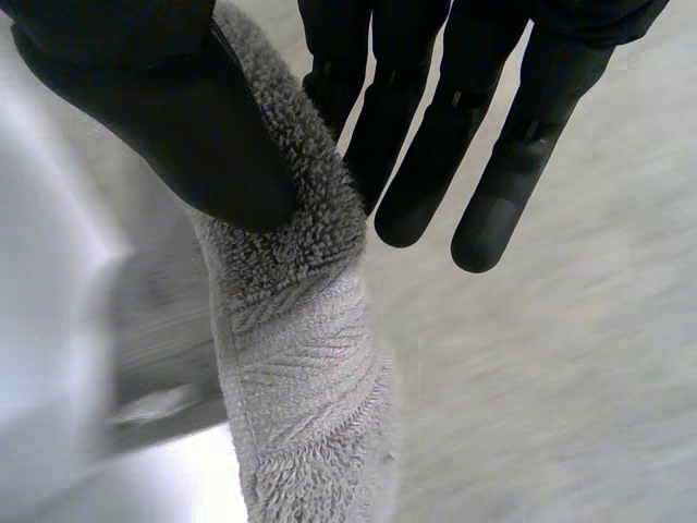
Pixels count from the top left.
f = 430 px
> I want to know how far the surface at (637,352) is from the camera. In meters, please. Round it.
~0.53m
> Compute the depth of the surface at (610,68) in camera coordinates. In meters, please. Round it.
~0.52m
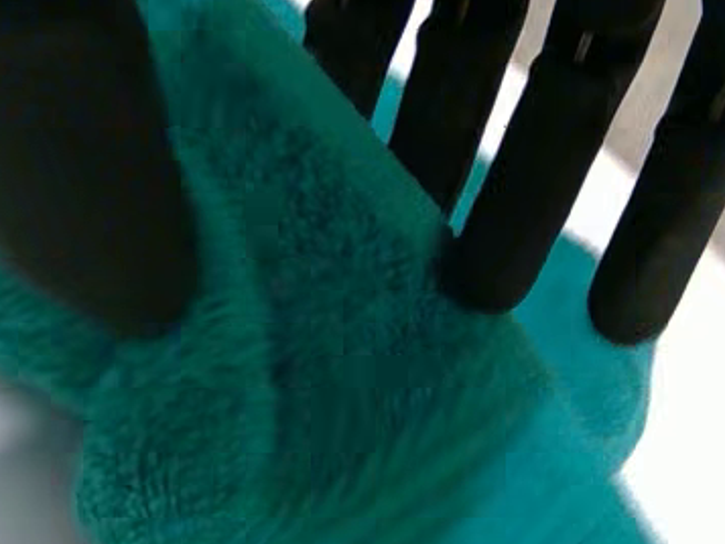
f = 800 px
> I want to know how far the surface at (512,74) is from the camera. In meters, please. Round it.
~0.57m
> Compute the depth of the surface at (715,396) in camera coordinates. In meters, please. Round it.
~0.37m
